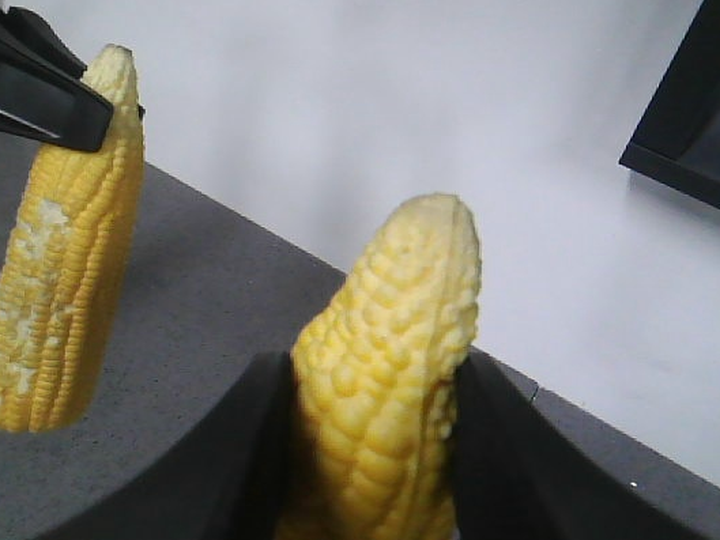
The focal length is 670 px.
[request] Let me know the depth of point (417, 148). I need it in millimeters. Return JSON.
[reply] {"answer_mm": 671}
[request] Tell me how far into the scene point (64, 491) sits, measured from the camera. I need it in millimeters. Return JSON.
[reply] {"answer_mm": 558}
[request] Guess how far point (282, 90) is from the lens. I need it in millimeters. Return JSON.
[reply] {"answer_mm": 720}
